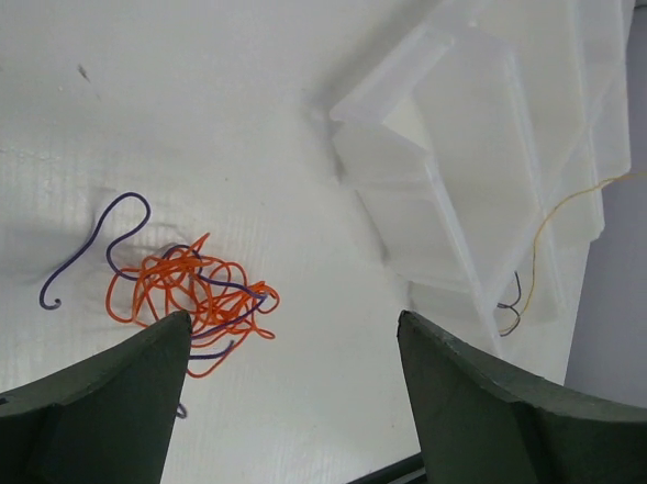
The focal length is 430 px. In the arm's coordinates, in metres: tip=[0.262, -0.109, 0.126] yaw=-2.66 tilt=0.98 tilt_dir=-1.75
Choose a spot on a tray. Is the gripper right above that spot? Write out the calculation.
Tray: pixel (460, 165)
Where the gripper would land: (160, 278)
Error right in the image: about 0.267 m
Error up in the image: about 0.068 m
Image right, in the arm's axes = (cos(yaw), sin(yaw)) = (cos(-2.66), sin(-2.66)) = (-0.886, -0.463)
Image up, in the arm's axes = (-sin(yaw), cos(yaw)) = (0.463, -0.886)
Move = error right * image right + error up * image up = 0.267 * (-0.886, -0.463) + 0.068 * (0.463, -0.886) = (-0.205, -0.184) m
Goal = tip + move = (0.262, -0.109) + (-0.205, -0.184) = (0.057, -0.293) m
Distance to move = sqrt((-0.205)^2 + (-0.184)^2) = 0.275 m
Lined up (within 0.02 m)? 0.275 >= 0.02, so no
